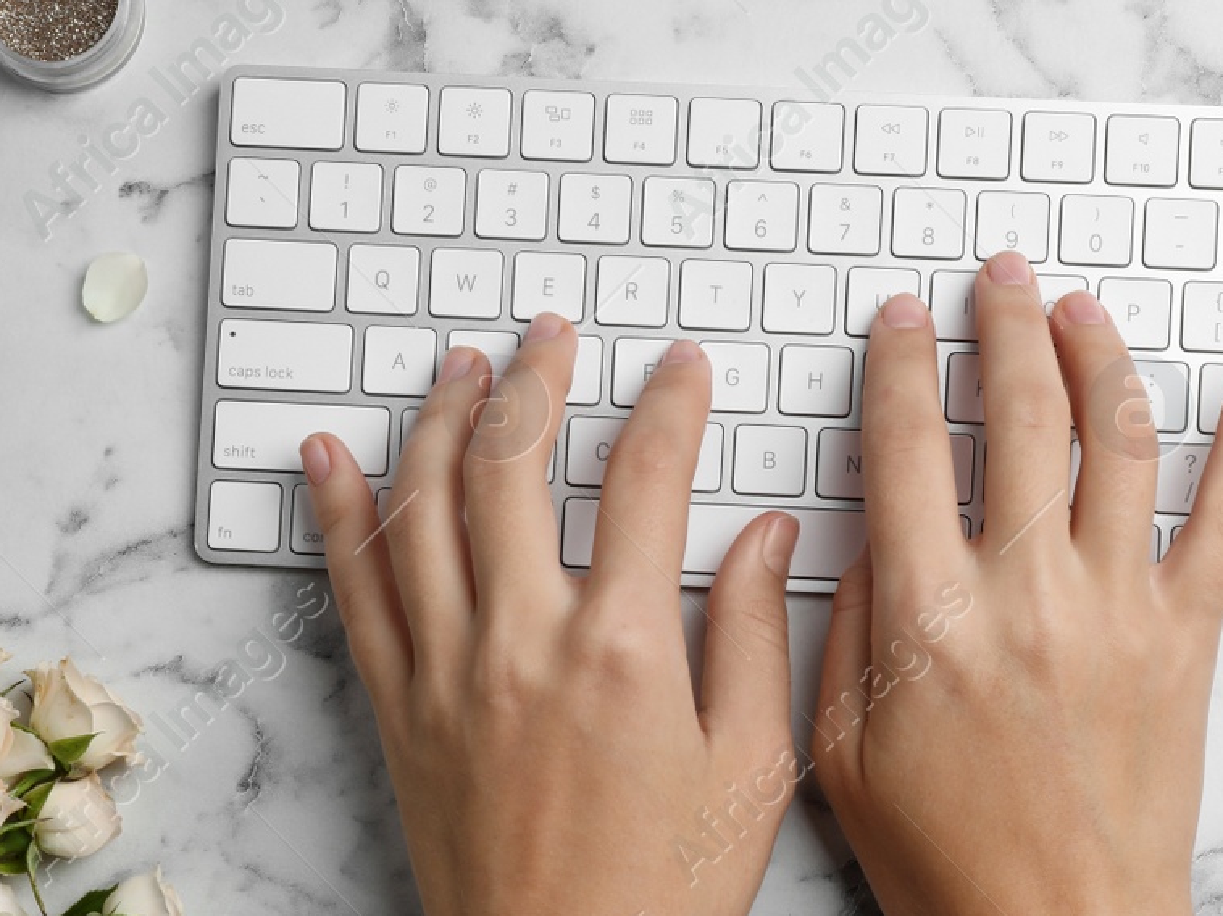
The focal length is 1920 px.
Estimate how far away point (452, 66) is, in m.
0.448
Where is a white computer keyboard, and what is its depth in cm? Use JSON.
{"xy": [802, 295], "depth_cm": 43.1}
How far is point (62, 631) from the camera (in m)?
0.445
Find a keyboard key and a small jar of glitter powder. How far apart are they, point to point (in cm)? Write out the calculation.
Keyboard key: at (289, 429), depth ≈ 43.3 cm
Small jar of glitter powder: at (58, 5), depth ≈ 44.1 cm
Difference across the image ≈ 11.3 cm
Depth difference = 44.1 - 43.3 = 0.8 cm
Total distance = sqrt(difference across the image^2 + depth difference^2) = sqrt(11.3^2 + 0.8^2) = 11.3 cm
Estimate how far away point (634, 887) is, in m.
0.422
